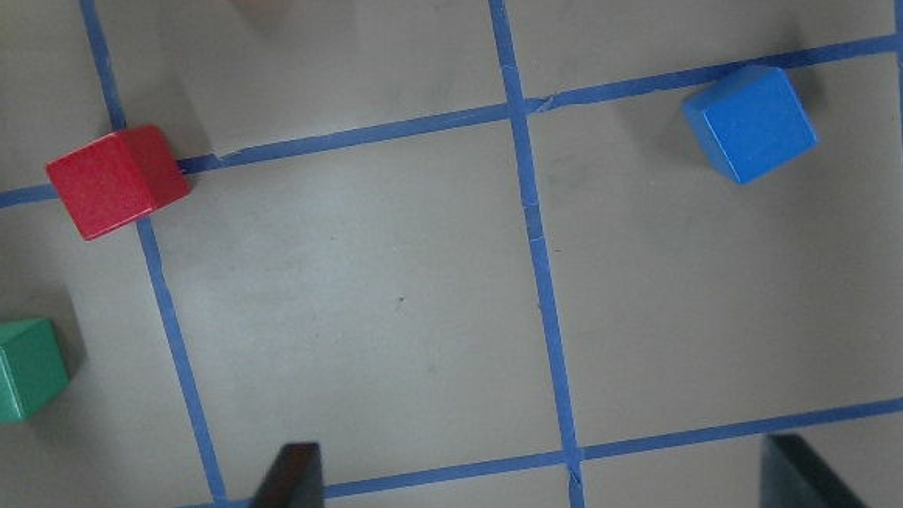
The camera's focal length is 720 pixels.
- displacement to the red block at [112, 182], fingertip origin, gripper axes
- 22.1 centimeters left, 3.7 centimeters up and 25.0 centimeters forward
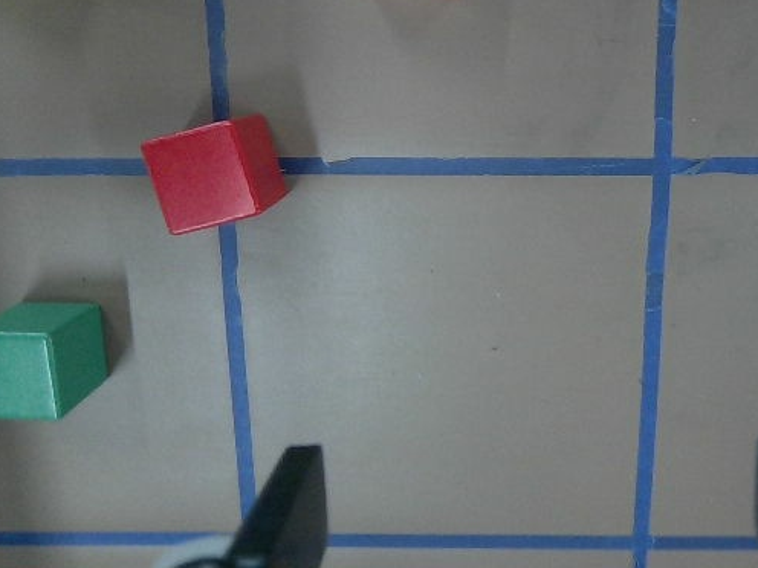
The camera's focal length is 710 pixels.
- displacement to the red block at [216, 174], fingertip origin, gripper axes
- 14.4 centimeters left, 5.0 centimeters up and 19.6 centimeters forward
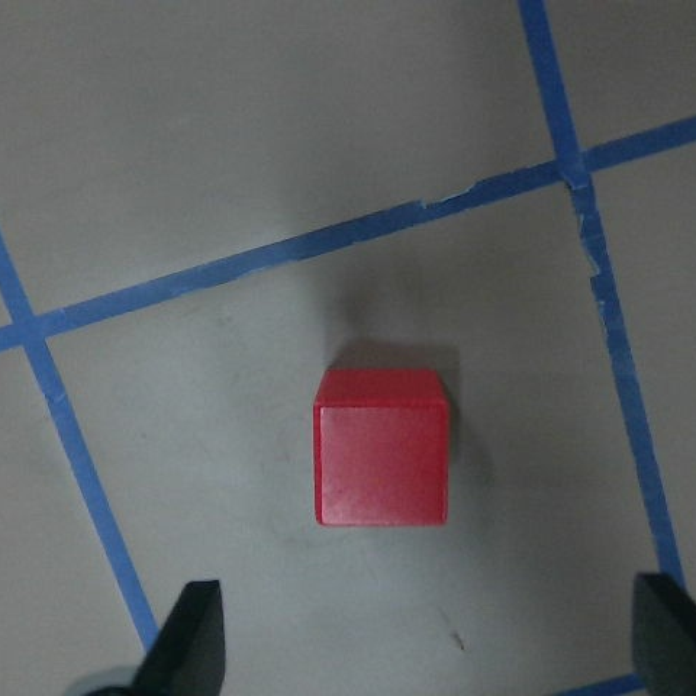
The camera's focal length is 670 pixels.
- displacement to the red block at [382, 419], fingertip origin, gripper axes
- 0.9 centimeters left, 2.4 centimeters up and 8.1 centimeters forward
